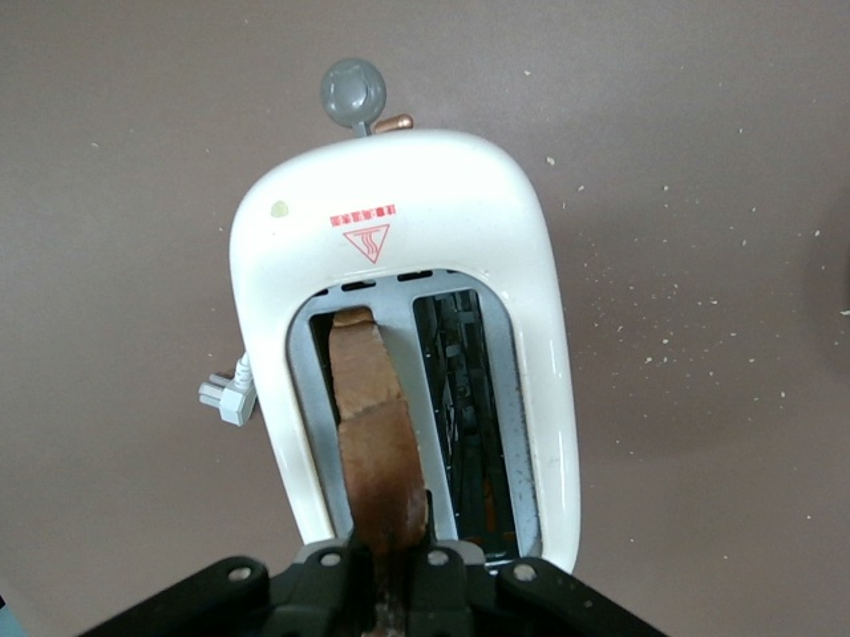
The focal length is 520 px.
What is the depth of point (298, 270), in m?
0.19
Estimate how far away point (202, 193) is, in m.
0.35
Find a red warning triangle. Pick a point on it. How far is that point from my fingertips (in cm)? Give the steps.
Where the fingertips would meet: pixel (397, 518), depth: about 16.4 cm
Red warning triangle: pixel (367, 239), depth: about 18.8 cm
Forward = object depth - fingertip depth = 18.8 - 16.4 = 2.4 cm
Right of the fingertips: about -1.2 cm
Down from the fingertips: about -9.3 cm
Straight-line distance = sqrt(forward^2 + right^2 + down^2) = sqrt(2.4^2 + (-1.2)^2 + (-9.3)^2) = 9.7 cm
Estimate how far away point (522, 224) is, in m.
0.19
